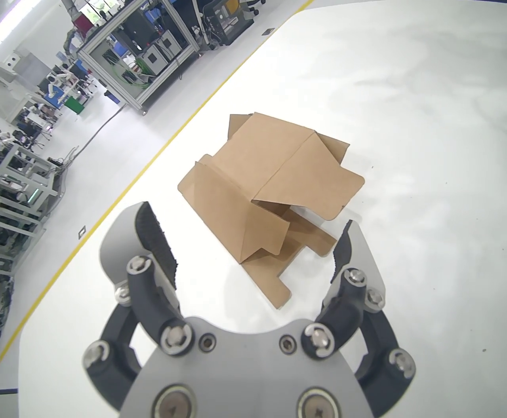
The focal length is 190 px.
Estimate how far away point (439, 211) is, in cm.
13.9
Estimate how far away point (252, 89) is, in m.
0.338
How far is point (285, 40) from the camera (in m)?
0.362
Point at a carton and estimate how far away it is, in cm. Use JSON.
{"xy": [269, 187], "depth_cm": 15.4}
